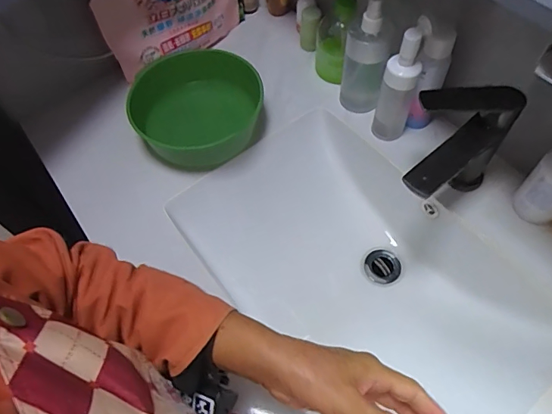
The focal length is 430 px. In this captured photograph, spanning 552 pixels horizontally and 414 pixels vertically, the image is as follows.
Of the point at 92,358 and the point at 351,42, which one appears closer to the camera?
the point at 92,358

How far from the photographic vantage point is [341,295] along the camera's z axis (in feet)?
2.386

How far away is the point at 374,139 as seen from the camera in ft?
2.232

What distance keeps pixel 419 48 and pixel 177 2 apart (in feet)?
1.250

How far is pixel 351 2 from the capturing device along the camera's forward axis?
0.642 metres

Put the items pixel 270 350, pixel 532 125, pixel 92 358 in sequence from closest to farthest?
pixel 92 358
pixel 270 350
pixel 532 125

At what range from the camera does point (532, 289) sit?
22.44 inches

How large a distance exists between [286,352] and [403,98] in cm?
41.8

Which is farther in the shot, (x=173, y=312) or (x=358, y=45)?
(x=358, y=45)

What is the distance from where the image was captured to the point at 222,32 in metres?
0.792

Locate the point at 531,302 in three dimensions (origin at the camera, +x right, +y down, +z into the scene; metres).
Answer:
(0.335, 0.125, 0.570)

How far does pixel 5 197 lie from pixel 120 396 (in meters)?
0.635

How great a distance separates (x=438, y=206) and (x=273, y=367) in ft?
1.306

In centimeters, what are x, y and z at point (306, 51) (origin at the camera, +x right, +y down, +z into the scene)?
(5.5, -28.5, 78.1)

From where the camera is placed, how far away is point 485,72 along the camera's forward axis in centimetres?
60.0

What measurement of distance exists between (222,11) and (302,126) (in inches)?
10.43

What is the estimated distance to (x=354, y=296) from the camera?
2.359ft

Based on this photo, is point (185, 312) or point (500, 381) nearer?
point (185, 312)

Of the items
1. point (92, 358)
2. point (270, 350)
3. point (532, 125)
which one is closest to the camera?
point (92, 358)

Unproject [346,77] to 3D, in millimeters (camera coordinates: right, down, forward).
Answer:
(113, -209, 689)

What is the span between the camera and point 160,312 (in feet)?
1.134

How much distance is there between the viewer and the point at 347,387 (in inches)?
12.28

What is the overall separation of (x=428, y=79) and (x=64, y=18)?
20.53 inches
